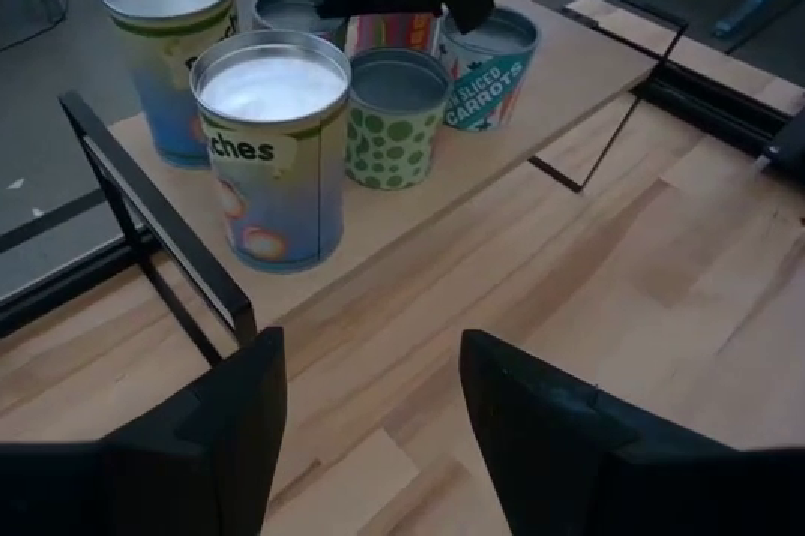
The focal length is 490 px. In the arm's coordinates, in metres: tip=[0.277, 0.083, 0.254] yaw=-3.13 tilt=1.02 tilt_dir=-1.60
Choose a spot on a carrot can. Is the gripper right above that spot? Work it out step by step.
Carrot can: pixel (491, 71)
Spot straight below the gripper: below the picture
Error right in the picture ≈ 0.089 m
Error up in the picture ≈ 0.226 m
Picture right, in the arm's axes = (cos(yaw), sin(yaw)) = (cos(-3.13), sin(-3.13)) = (-1.000, -0.012)
Picture up, in the arm's axes = (-sin(yaw), cos(yaw)) = (0.012, -1.000)
Move = error right · picture right + error up · picture up = 0.089 · (-1.000, -0.012) + 0.226 · (0.012, -1.000) = (-0.086, -0.227) m
Target = tip + move = (0.277, 0.083) + (-0.086, -0.227) = (0.191, -0.144) m
Distance to move = √((-0.086)² + (-0.227)²) = 0.243 m
Lined up (within 0.02 m)? 0.243 ≥ 0.02, so no
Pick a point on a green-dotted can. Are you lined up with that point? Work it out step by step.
Green-dotted can: pixel (397, 117)
Spot straight below the gripper: below the picture
Error right in the picture ≈ 0.025 m
Error up in the picture ≈ 0.166 m
Picture right, in the arm's axes = (cos(yaw), sin(yaw)) = (cos(-3.13), sin(-3.13)) = (-1.000, -0.012)
Picture up, in the arm's axes = (-sin(yaw), cos(yaw)) = (0.012, -1.000)
Move = error right · picture right + error up · picture up = 0.025 · (-1.000, -0.012) + 0.166 · (0.012, -1.000) = (-0.023, -0.166) m
Target = tip + move = (0.277, 0.083) + (-0.023, -0.166) = (0.254, -0.083) m
Distance to move = √((-0.023)² + (-0.166)²) = 0.168 m
Lined up (within 0.02 m)? 0.168 ≥ 0.02, so no
